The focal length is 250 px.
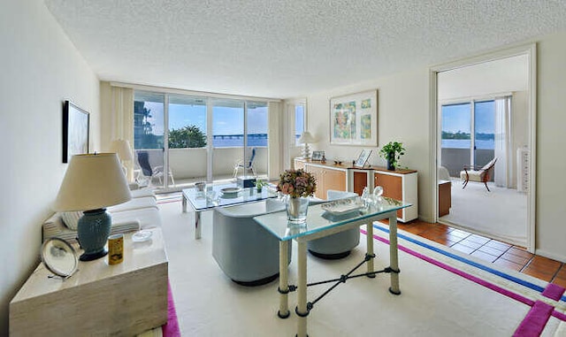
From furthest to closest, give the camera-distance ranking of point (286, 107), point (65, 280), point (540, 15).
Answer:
1. point (286, 107)
2. point (540, 15)
3. point (65, 280)

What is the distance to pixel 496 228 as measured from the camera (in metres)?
3.53

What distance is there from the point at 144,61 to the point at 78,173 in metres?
2.65

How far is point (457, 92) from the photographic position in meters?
6.72

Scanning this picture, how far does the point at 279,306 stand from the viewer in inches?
76.1

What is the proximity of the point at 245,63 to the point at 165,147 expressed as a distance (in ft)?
10.6

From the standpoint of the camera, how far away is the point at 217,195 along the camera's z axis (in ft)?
12.4

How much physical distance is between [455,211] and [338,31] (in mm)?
3696

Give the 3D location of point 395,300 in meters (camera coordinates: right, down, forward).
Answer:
(0.89, 1.04, 1.99)

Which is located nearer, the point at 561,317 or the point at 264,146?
the point at 561,317

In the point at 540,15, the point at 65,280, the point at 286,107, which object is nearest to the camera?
the point at 65,280

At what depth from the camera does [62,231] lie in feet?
6.79

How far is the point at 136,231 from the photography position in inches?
91.7

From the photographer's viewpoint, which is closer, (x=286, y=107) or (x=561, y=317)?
(x=561, y=317)

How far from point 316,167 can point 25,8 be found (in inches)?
177

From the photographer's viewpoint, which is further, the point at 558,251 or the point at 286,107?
the point at 286,107

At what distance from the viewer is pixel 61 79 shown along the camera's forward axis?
2.55 m

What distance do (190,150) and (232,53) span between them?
164 inches

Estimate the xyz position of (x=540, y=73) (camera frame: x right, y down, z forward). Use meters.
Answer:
(2.77, -1.02, 2.71)

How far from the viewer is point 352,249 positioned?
2857 millimetres

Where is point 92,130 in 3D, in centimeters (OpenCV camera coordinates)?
(-318, -63, 420)

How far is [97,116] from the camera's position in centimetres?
477

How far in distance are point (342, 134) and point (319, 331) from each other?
4.25 meters
